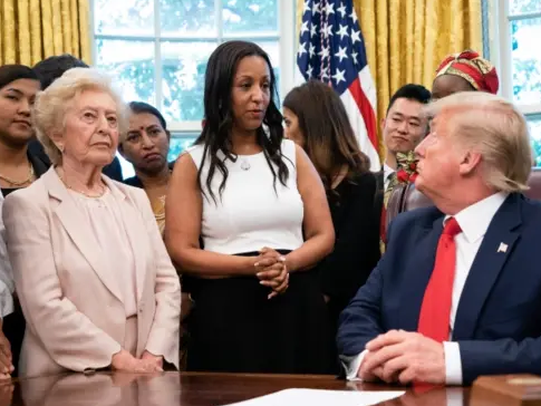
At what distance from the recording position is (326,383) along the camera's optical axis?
1967 mm

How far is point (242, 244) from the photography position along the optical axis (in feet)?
10.4

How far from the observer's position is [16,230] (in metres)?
2.84

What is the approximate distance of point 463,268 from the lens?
7.21ft

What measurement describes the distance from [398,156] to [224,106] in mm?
860

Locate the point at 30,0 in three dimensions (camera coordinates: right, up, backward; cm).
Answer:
(-137, 115, -565)

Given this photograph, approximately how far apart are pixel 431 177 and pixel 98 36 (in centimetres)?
441

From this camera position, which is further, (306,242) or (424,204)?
(306,242)

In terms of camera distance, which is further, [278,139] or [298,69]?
[298,69]

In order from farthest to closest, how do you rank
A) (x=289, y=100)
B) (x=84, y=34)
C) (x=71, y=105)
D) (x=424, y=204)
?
(x=84, y=34), (x=289, y=100), (x=71, y=105), (x=424, y=204)

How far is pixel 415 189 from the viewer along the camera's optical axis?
262cm

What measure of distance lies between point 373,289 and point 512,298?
15.1 inches

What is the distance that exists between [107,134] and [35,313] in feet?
2.00

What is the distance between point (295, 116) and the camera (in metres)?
3.88

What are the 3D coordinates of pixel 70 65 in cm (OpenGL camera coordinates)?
(-78, 54, -389)

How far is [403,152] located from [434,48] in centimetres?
191

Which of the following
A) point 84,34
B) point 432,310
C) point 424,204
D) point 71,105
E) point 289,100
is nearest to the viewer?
point 432,310

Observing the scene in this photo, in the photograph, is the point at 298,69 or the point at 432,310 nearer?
the point at 432,310

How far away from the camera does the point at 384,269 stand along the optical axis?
236 centimetres

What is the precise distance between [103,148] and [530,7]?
13.1 ft

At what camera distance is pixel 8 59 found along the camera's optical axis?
558 centimetres

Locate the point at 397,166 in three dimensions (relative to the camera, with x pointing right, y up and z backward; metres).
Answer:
(0.53, 0.15, -4.11)

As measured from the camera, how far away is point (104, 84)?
3.12 m
